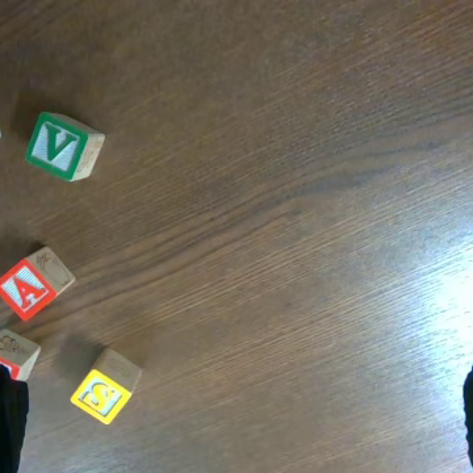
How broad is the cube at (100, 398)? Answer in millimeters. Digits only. 31
